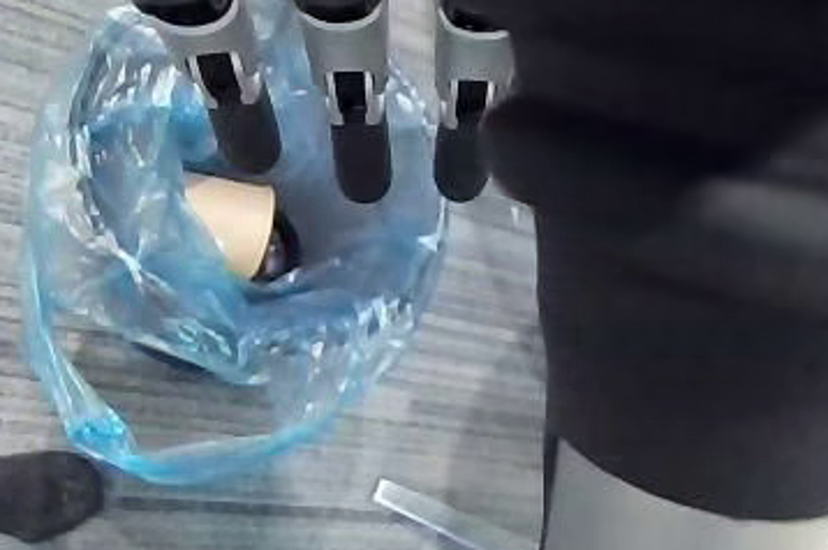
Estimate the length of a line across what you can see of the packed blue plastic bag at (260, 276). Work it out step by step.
True size: about 22.1 cm
Edges: (44, 107), (381, 370)
Apparent size = sqrt((381 - 44)^2 + (370 - 107)^2) = 427 px
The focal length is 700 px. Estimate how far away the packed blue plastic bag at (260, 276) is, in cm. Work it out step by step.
Depth = focal length * true size / apparent size = 700 * 22.1 / 427 = 36.2 cm
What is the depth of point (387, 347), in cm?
42.2
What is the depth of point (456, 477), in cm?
67.4
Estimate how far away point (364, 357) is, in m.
0.407
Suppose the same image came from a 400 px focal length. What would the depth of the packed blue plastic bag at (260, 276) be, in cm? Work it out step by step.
Depth = focal length * true size / apparent size = 400 * 22.1 / 427 = 20.7 cm
